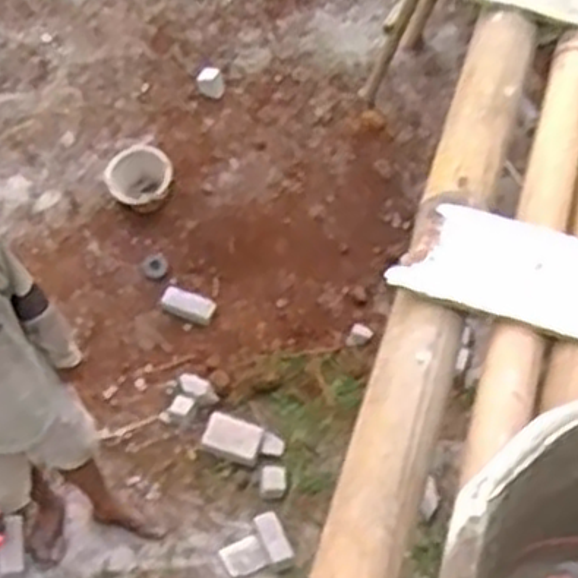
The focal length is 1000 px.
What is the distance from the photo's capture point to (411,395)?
89.8 centimetres

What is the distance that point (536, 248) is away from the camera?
994 millimetres

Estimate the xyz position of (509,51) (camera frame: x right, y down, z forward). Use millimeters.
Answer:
(257, -276, 1172)

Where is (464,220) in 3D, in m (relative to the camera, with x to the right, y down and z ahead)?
(0.176, -0.069, 1.003)

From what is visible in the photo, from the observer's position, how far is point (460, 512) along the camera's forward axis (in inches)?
24.50

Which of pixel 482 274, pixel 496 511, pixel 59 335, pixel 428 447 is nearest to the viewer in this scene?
pixel 496 511

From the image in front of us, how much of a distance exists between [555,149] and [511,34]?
6.97 inches

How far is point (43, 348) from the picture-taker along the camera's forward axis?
279.3 cm

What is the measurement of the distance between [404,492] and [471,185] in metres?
0.369

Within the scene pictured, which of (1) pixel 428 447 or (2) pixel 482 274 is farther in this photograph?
(2) pixel 482 274

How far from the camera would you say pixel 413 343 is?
934 millimetres

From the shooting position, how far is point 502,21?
46.94 inches

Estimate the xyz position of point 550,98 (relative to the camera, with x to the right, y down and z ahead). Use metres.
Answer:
(0.300, -0.217, 1.147)

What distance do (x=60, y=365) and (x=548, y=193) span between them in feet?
6.607

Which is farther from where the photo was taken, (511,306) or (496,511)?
(511,306)

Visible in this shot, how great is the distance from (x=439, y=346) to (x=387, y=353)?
0.050 m

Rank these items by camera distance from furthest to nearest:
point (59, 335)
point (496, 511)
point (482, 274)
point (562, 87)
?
point (59, 335) > point (562, 87) > point (482, 274) > point (496, 511)

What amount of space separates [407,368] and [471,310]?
0.087 m

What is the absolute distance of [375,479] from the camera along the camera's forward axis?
33.15 inches

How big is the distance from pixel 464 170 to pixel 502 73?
0.523 feet

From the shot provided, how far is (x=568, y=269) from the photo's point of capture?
0.982 m

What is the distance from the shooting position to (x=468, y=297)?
3.111 feet

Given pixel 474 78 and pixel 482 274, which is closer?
pixel 482 274
